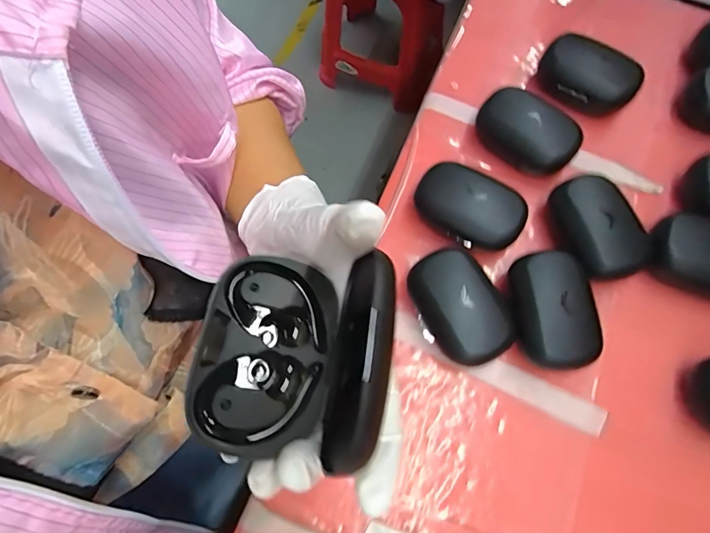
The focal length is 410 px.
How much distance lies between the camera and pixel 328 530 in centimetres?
26.8

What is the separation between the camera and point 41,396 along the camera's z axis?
183 mm

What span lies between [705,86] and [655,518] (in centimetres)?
35.8

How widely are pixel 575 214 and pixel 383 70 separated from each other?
3.464ft

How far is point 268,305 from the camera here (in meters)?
0.184

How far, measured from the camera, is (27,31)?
12.0 centimetres

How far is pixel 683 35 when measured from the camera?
0.399 metres

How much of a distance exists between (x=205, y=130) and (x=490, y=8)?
363 millimetres

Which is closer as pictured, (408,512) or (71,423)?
(71,423)

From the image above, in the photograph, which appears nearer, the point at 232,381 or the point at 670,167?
the point at 232,381

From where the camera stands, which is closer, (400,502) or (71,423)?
(71,423)

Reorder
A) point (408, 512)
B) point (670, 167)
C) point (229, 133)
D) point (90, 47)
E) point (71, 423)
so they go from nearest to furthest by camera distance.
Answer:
point (90, 47) < point (71, 423) < point (229, 133) < point (408, 512) < point (670, 167)

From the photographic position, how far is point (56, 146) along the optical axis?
0.433 ft

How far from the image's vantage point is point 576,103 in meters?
0.365

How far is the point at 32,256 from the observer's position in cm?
15.5

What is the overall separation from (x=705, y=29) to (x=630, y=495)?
0.416 m

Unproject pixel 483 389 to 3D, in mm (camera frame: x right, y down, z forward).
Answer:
(93, 89, 296)

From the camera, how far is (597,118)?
14.61 inches

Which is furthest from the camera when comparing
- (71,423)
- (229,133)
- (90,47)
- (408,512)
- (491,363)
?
(491,363)

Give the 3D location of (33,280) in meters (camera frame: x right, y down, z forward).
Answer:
(-0.126, 0.005, 0.160)

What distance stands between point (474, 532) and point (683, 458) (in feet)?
0.503

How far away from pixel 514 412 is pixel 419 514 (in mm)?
95

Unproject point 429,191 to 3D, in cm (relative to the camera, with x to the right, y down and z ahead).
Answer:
(5.9, -5.9, 32.2)
